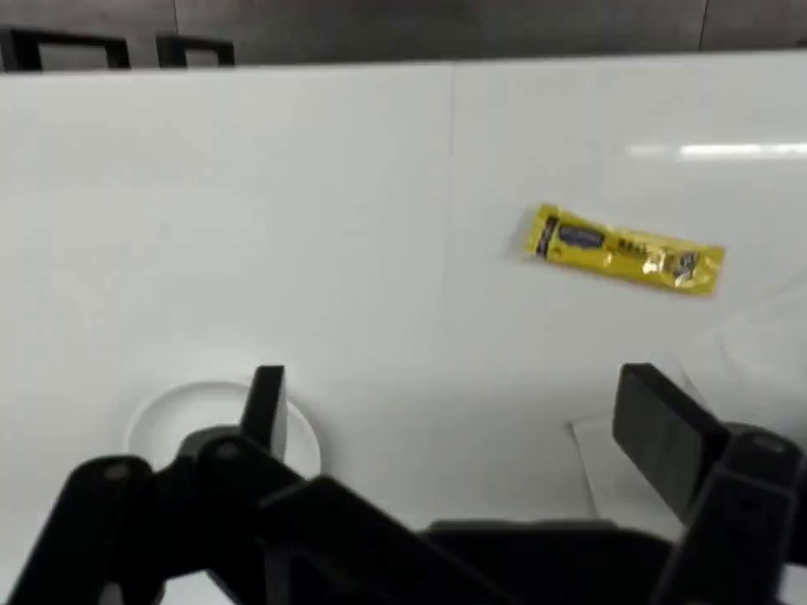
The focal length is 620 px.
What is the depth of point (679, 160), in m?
0.32
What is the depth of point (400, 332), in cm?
36.5
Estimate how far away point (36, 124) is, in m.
0.33
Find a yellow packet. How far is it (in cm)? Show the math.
Pixel: (625, 251)
Edge pixels: (529, 228), (719, 275)
Apparent size = sqrt((719 - 529)^2 + (275 - 228)^2) = 196 px
Actual size ≈ 10.9 cm
Depth = focal length * actual size / apparent size = 620 * 10.9 / 196 = 34.5 cm
